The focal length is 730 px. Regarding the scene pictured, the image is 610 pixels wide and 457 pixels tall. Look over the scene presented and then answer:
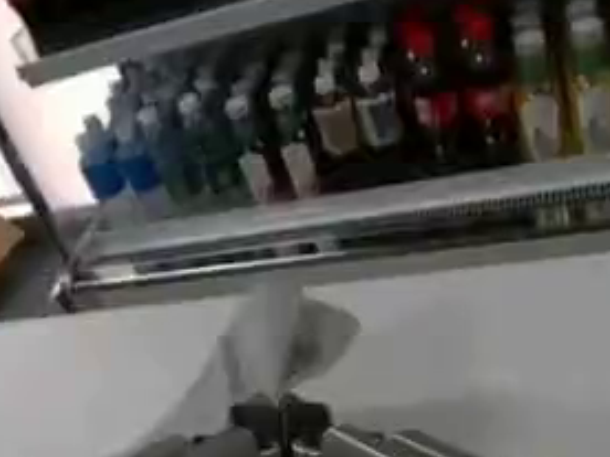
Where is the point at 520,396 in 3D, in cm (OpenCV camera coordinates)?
(7.1, 5.5, 24.3)

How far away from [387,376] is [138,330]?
0.13 meters

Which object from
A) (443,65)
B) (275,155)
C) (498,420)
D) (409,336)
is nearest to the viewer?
(498,420)

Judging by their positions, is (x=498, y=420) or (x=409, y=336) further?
(x=409, y=336)

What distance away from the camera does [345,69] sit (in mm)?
1113

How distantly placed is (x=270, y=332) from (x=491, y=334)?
0.296 feet

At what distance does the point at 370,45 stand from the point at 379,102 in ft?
0.41

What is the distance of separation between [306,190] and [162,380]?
881mm

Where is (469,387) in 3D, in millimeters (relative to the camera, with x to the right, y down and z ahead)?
(56, 55, 253)

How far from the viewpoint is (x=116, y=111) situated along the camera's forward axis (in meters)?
1.32

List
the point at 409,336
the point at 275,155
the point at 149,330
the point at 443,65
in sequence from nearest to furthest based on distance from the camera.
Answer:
the point at 409,336
the point at 149,330
the point at 443,65
the point at 275,155

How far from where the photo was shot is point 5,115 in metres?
2.03

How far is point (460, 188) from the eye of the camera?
108.7 cm

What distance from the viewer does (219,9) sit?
1024 millimetres

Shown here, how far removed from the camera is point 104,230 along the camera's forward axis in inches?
50.88

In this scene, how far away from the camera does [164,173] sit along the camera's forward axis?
1.21 meters

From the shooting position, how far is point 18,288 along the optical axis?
1.99 m

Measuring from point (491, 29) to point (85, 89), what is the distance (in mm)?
1242

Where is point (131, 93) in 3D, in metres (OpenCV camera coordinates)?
(-0.325, -0.250, 1.358)

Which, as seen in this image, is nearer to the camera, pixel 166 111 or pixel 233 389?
pixel 233 389

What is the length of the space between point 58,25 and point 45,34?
0.03 m

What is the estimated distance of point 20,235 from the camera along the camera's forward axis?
2.06 meters

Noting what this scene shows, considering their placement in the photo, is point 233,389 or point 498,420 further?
point 233,389
